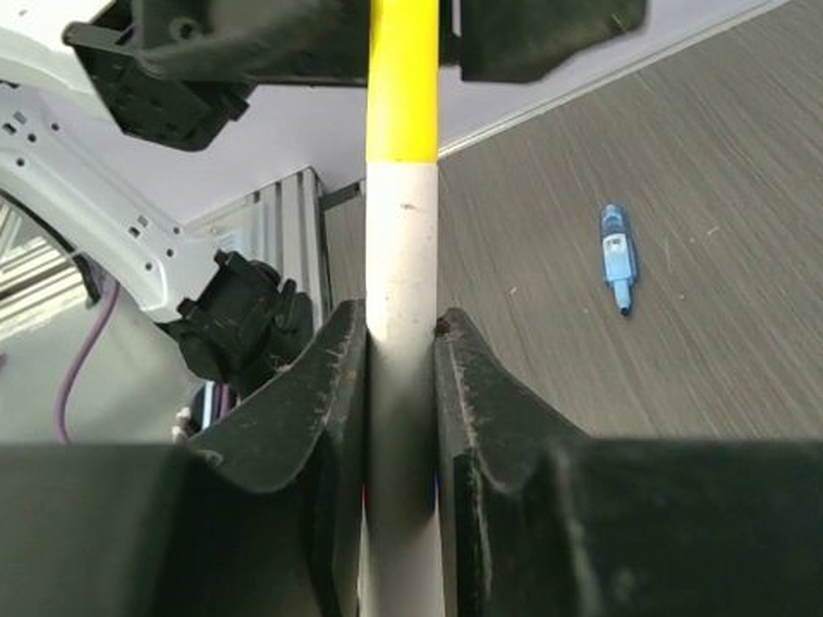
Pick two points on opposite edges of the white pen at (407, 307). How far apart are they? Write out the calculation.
True size ≈ 1.2 cm
Edges: (365, 308), (437, 307)
Apparent size = √((437 - 365)² + (308 - 307)²) = 72 px
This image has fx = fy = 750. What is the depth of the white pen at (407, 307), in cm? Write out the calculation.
Distance from the camera = focal length · true size / apparent size = 750 · 1.2 / 72 = 12.5 cm
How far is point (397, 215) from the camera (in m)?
0.124
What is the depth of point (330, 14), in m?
0.116
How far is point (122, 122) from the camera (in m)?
0.339
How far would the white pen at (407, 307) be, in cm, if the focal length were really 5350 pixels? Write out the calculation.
Distance from the camera = focal length · true size / apparent size = 5350 · 1.2 / 72 = 89.2 cm
